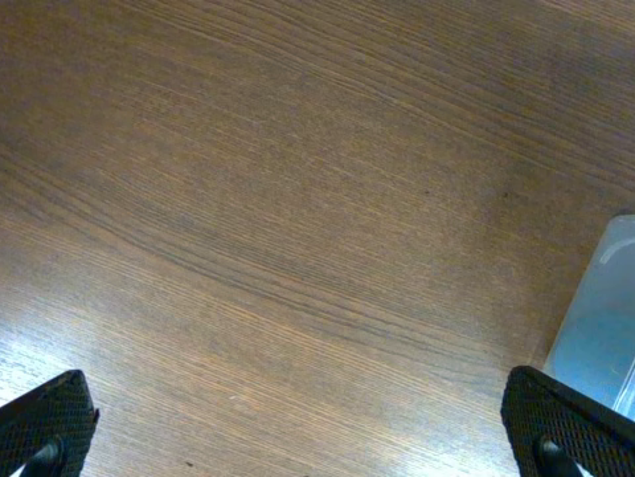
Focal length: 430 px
Q1. Work out how far the surface at [401, 195] is from the camera's viewpoint. Report lengths in cm.
A1. 31.3 cm

Q2. Between the surface at [335, 204] and the surface at [65, 459], which is further from where the shot was taken?
A2. the surface at [335, 204]

Q3. Tell me how far it is between the surface at [401, 195] and the surface at [95, 302]. Report lengths in cm.
A3. 24.3 cm

Q4. What's the depth of the surface at [401, 404] in this frame? Report lengths in cm.
A4. 32.4 cm

Q5. At what distance from the camera does the surface at [293, 292] appear? Report lengths in cm.
A5. 31.8 cm

Q6. Please tell me the depth of the surface at [89, 369] as seen from the camera. Report lengths in cm.
A6. 32.3 cm

